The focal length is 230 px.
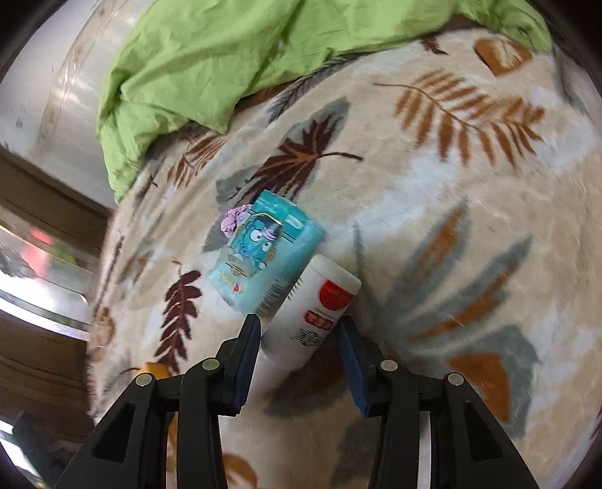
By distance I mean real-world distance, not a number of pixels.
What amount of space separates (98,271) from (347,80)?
2.302 feet

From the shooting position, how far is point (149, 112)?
0.830 feet

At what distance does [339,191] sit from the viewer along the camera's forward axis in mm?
154

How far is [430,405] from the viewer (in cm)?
6.1

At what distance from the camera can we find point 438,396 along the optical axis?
2.37 inches

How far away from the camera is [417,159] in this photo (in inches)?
5.09

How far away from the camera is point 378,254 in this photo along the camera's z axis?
12.5cm

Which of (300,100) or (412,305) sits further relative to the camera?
(300,100)

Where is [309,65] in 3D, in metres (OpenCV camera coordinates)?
(0.019, -0.280, 0.245)

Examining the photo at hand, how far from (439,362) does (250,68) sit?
36.9cm

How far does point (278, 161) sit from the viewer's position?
194mm

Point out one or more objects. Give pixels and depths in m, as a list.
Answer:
- white bottle (314, 312): 0.106 m

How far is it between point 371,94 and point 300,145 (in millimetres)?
91

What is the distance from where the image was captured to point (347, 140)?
6.58 inches

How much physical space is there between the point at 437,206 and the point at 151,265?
0.970 feet

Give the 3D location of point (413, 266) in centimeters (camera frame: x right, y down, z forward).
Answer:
(6.2, 0.3, 11.2)

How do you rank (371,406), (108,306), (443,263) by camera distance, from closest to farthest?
(371,406)
(443,263)
(108,306)

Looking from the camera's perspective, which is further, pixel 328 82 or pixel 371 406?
pixel 328 82
